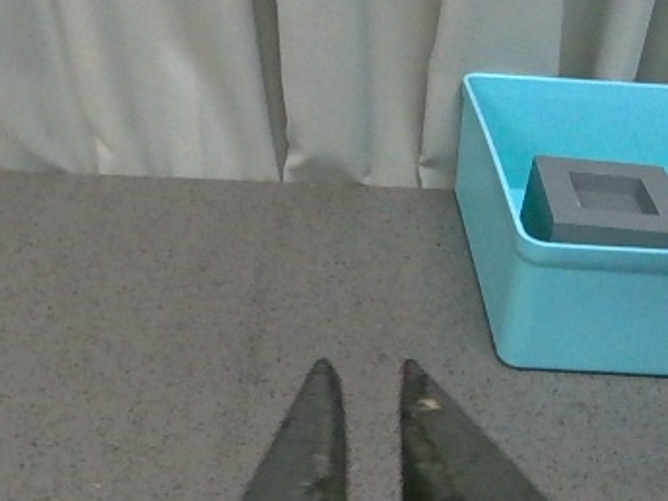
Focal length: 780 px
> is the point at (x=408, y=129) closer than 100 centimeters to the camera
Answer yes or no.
Yes.
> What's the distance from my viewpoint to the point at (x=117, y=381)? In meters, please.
The depth is 0.468 meters.
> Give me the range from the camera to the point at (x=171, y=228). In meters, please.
It's roughly 0.611 meters from the lens.
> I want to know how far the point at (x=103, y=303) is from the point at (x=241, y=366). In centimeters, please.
~11.4 centimeters
